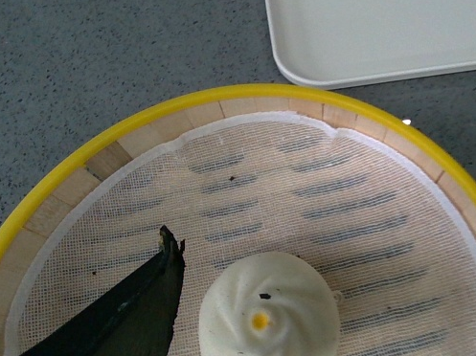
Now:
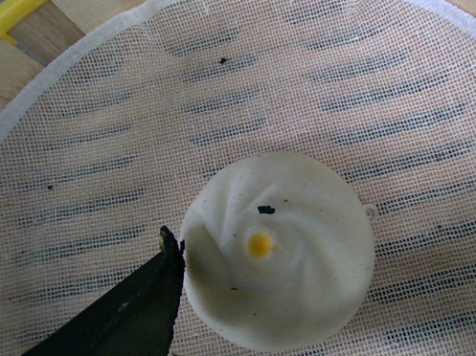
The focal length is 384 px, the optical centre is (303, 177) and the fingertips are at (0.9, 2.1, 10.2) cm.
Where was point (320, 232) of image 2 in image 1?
[301, 312]
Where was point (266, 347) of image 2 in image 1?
out of view
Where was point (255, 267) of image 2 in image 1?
[256, 337]
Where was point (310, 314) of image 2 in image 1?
out of view
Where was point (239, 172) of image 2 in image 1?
[246, 268]
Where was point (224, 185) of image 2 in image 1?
[235, 277]
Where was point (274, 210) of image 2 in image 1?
[270, 296]
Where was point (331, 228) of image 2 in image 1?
[309, 309]
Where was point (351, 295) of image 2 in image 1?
out of view
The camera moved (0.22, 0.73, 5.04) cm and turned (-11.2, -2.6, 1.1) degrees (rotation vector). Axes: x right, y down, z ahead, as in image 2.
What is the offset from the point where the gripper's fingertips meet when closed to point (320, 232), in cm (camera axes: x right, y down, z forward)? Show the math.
Same point in image 1: (301, 312)
Lens distortion: small
Corrected for the turn = (301, 312) rotated by (11.2, 2.6, -1.1) degrees = (320, 232)
Disparity in x = 320 - 320 = 0 px, too small to triangulate
Depth by eye ~ 9.3 cm
Right of the camera = (x - centre x) * depth / focal length = (320 - 303) * 9.3 / 384 = 0.4 cm
Down from the camera = (y - centre y) * depth / focal length = (232 - 177) * 9.3 / 384 = 1.3 cm
From the fingertips = (right, down, depth) - fingertips = (0.4, 1.3, 9.3) - (0.9, 2.1, 10.2) = (-0.5, -0.8, -0.9) cm
Is that point where the fingertips would close? maybe
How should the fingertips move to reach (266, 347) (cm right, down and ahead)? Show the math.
Same point in image 1: out of view, so can't triangulate
Depth by eye ~ 9.4 cm
Right of the camera = (x - centre x) * depth / focal length = (266 - 303) * 9.4 / 384 = -0.9 cm
Down from the camera = (y - centre y) * depth / focal length = (347 - 177) * 9.4 / 384 = 4.2 cm
From the fingertips = (right, down, depth) - fingertips = (-0.9, 4.2, 9.4) - (0.9, 2.1, 10.2) = (-1.8, 2.1, -0.8) cm
Is that point where the fingertips would close? maybe
